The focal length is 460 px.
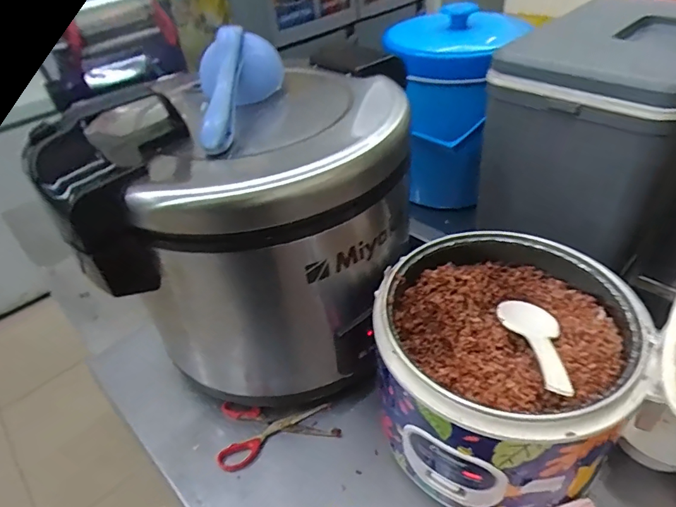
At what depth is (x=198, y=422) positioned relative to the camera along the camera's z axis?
61.2 centimetres

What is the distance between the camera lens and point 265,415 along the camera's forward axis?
59.5 cm

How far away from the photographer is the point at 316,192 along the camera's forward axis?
41.5cm

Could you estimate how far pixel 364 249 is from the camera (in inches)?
18.59

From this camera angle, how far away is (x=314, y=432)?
585mm

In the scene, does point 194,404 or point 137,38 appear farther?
point 137,38

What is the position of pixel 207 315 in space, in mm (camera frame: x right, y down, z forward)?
(-149, 70, 522)

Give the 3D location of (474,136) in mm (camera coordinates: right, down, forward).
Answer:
(226, -193, 758)

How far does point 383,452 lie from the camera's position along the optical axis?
546 millimetres

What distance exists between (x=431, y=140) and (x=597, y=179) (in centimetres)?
24.2

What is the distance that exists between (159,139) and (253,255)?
0.503ft

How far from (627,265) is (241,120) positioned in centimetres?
50.6

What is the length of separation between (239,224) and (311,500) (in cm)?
33.6

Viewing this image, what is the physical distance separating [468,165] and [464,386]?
0.465 metres

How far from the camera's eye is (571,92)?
555 mm

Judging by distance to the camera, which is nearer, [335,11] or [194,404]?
[194,404]

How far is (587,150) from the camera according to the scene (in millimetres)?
572

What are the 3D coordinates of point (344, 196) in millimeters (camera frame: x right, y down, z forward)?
(6, -54, 428)

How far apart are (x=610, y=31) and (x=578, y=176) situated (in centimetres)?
21.4

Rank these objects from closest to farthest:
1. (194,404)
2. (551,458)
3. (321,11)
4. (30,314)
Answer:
(551,458), (194,404), (321,11), (30,314)

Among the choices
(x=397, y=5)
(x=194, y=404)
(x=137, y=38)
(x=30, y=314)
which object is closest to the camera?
(x=194, y=404)

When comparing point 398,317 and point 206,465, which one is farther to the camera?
point 206,465

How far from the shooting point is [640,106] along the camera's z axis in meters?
0.525
